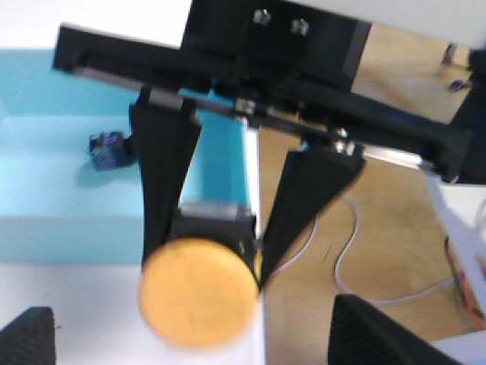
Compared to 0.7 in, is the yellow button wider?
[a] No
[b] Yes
b

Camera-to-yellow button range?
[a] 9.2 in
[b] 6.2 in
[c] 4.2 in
b

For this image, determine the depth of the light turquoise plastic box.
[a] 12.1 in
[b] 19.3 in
b

